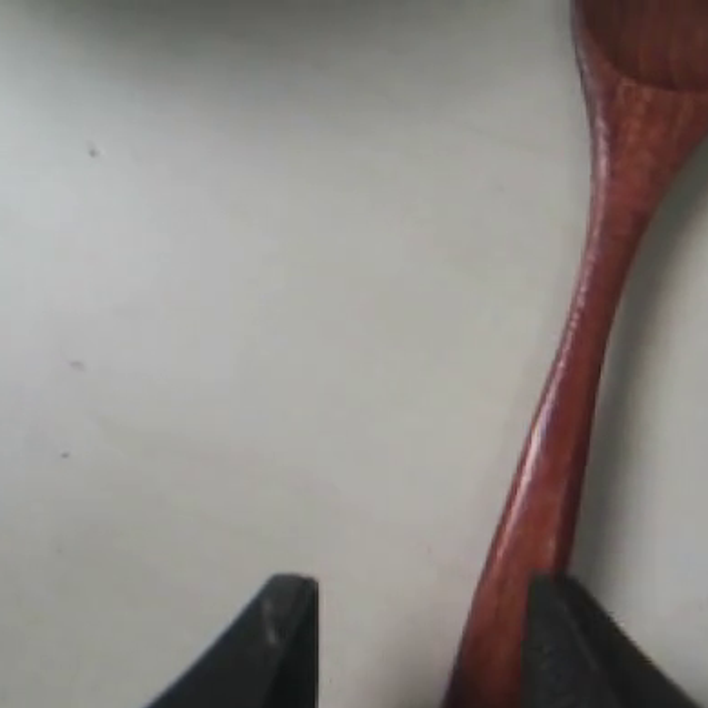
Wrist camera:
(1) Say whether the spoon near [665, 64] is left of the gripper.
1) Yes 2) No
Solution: 2
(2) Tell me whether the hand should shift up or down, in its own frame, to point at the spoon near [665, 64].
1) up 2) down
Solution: 1
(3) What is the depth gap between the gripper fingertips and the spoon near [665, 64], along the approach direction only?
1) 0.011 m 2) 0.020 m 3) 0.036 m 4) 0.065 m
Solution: 4
